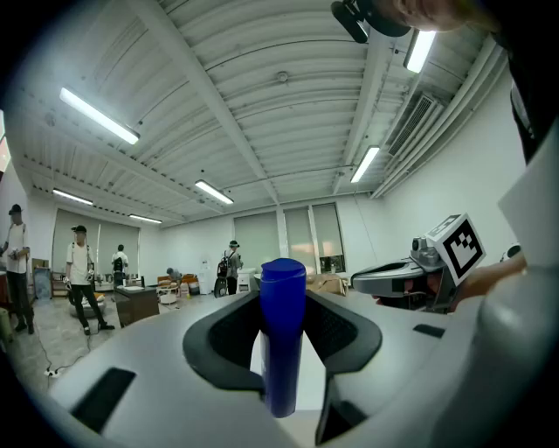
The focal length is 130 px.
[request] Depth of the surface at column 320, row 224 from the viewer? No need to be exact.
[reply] Around 387cm.
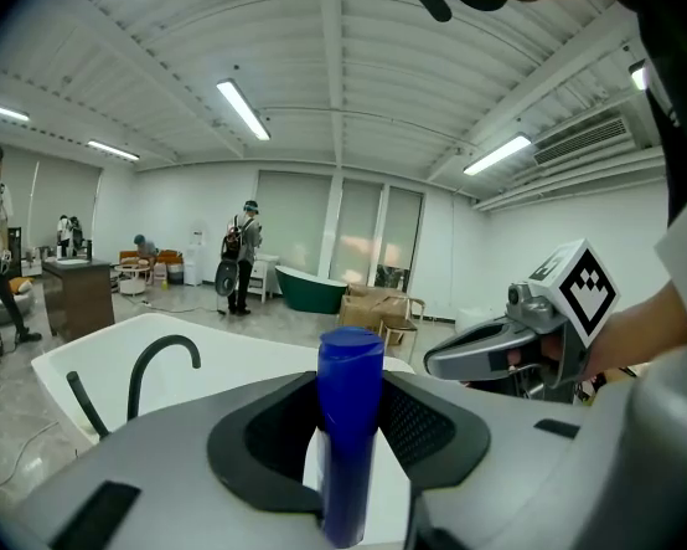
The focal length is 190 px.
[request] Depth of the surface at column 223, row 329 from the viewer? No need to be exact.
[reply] Around 198cm.
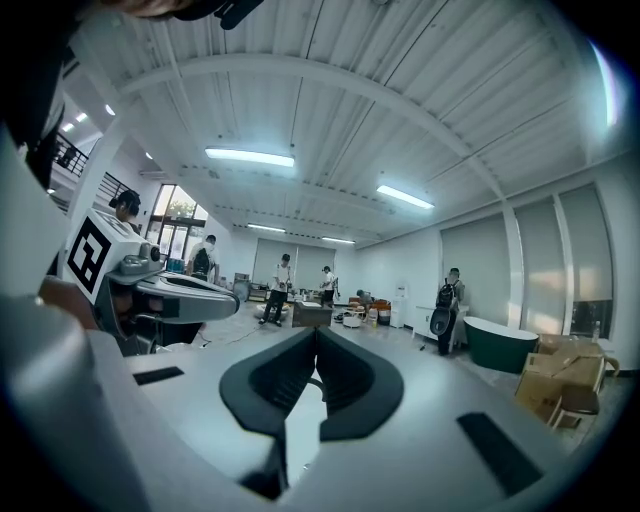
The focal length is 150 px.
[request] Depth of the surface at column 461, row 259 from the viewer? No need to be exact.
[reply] Around 254cm.
